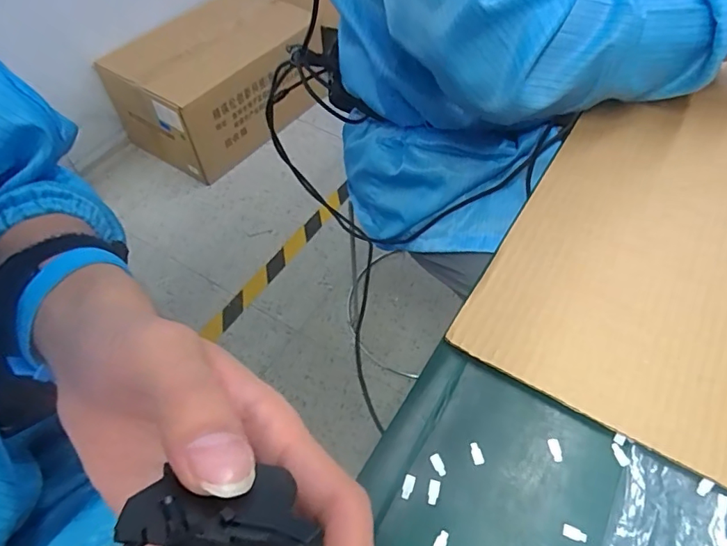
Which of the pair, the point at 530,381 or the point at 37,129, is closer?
the point at 530,381

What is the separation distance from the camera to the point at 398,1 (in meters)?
0.369

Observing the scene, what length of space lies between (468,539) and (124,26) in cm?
185.0

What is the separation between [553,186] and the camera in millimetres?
355

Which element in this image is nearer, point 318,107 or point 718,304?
point 718,304

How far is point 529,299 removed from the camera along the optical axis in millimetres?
297

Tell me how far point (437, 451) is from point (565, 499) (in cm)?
6.6

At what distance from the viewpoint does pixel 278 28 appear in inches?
52.45

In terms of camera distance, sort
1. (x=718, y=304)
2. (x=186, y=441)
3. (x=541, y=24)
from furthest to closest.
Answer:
(x=541, y=24) → (x=718, y=304) → (x=186, y=441)

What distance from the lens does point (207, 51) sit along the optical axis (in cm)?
127.6

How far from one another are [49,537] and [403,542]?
23.9 centimetres

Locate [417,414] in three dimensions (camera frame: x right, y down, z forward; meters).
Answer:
(0.030, 0.075, 0.264)

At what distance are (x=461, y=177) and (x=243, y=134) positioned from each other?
0.939 m

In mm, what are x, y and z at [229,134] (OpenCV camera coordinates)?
(-343, -363, 1299)

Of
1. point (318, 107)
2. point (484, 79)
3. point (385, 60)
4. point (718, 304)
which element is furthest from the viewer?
point (318, 107)

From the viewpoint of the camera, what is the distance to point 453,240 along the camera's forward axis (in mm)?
562

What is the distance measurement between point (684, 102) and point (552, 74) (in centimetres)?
15.9

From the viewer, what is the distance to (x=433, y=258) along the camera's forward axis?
586mm

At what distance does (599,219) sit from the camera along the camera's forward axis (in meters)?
0.331

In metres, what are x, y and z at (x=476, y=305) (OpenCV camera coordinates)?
(0.069, 0.019, 0.295)

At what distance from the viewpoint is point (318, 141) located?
1.425 meters

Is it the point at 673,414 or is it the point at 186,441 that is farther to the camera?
the point at 673,414

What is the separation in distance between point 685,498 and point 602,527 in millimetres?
46
